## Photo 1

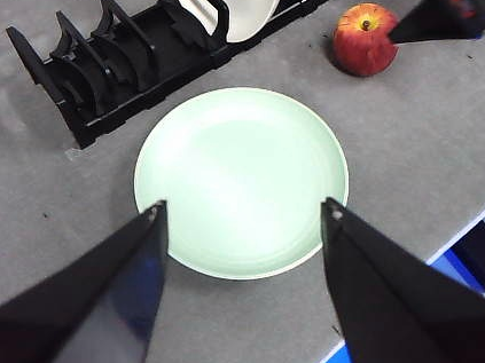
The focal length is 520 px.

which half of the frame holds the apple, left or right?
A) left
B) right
B) right
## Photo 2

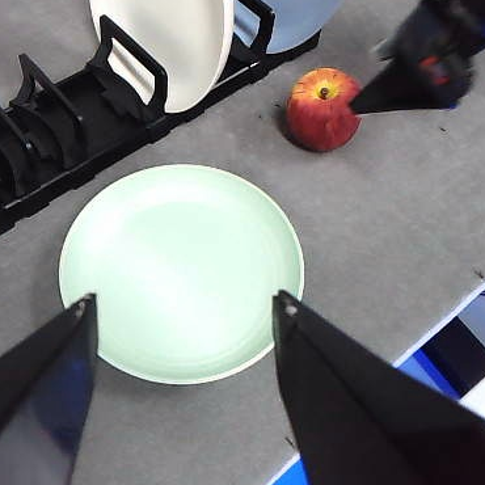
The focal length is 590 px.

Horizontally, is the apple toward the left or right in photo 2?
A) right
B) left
A) right
